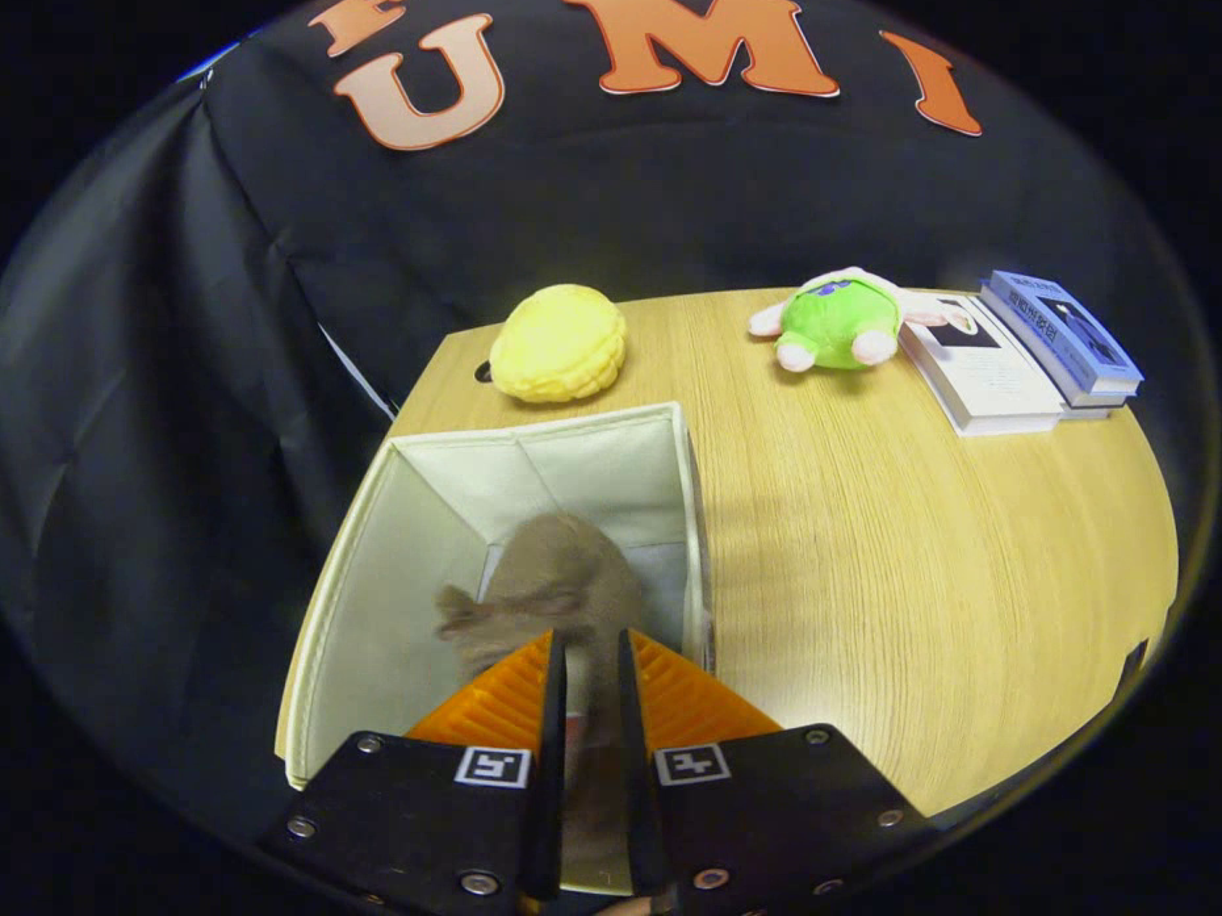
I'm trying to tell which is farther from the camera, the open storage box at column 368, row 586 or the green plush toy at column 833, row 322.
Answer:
The green plush toy is the farther one.
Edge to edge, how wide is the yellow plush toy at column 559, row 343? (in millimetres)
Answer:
It measures about 141 millimetres.
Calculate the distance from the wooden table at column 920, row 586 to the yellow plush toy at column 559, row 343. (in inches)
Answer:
They're about 17 inches apart.
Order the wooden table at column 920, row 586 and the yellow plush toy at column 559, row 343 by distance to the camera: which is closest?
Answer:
The wooden table is in front.
